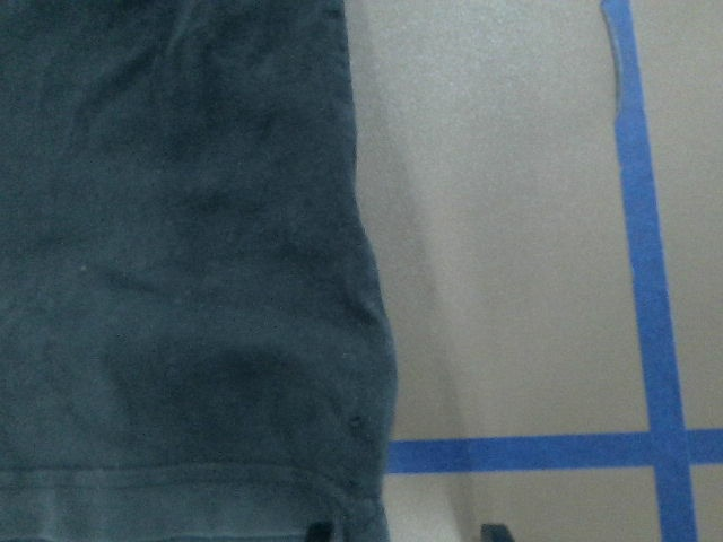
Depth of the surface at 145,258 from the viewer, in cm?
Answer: 17.5 centimeters
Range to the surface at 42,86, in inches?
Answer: 7.4 inches
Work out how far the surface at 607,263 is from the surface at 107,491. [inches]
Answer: 6.7 inches
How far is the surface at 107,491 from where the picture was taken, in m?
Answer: 0.164 meters
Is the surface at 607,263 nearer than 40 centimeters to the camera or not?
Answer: yes
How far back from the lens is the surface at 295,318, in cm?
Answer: 16.0 centimeters
